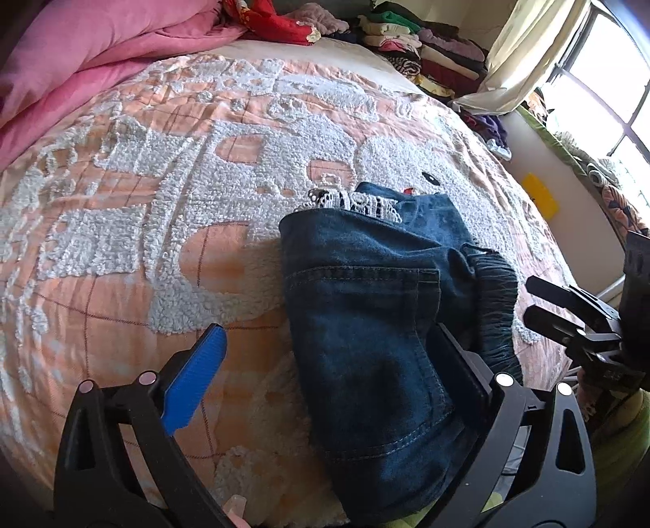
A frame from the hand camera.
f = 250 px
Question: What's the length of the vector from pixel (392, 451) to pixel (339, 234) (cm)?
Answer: 11.3 cm

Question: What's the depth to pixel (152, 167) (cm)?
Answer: 17.7 cm

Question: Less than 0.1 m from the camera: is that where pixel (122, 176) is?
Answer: no

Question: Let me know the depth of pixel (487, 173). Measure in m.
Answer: 0.405 m

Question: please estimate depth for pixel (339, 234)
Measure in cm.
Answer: 13.2 cm

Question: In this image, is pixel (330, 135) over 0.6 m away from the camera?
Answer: no

